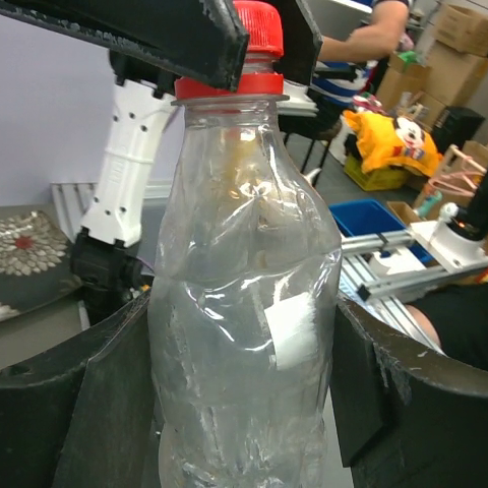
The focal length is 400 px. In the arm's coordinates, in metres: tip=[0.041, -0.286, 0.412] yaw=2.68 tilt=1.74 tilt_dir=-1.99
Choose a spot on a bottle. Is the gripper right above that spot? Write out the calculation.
Bottle: at (242, 304)
Going straight down, the gripper lands at: (242, 295)
Error right in the image ≈ -0.007 m
Error up in the image ≈ -0.035 m
Image right, in the arm's axes = (cos(yaw), sin(yaw)) = (cos(2.68), sin(2.68)) = (-0.895, 0.445)
Image up, in the arm's axes = (-sin(yaw), cos(yaw)) = (-0.445, -0.895)
Move = error right · image right + error up · image up = -0.007 · (-0.895, 0.445) + (-0.035) · (-0.445, -0.895) = (0.022, 0.028) m
Target = tip + move = (0.041, -0.286) + (0.022, 0.028) = (0.063, -0.258) m
Distance to move = √(0.022² + 0.028²) = 0.036 m
Lined up (within 0.02 m)? 0.036 ≥ 0.02, so no
